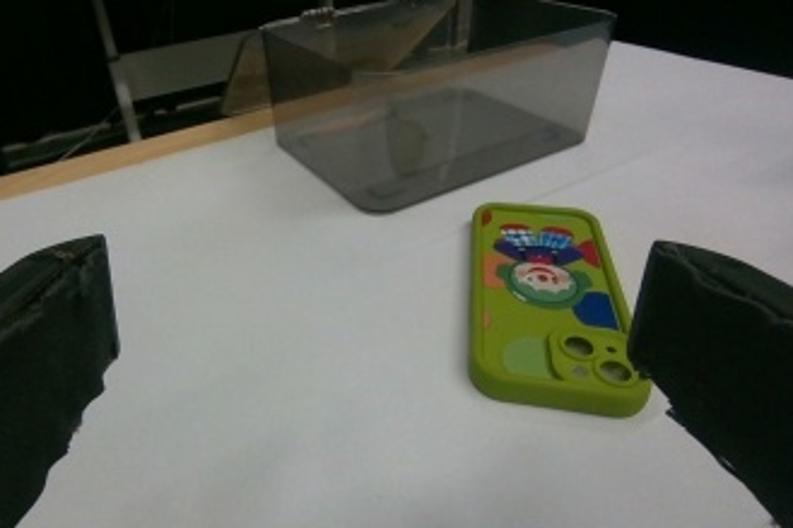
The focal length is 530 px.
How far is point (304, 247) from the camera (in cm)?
33.5
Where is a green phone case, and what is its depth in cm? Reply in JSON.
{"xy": [548, 355], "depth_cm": 23.7}
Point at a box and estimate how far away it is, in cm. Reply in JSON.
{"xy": [435, 88], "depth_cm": 32.7}
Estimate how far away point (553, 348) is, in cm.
23.8
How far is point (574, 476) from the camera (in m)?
0.201
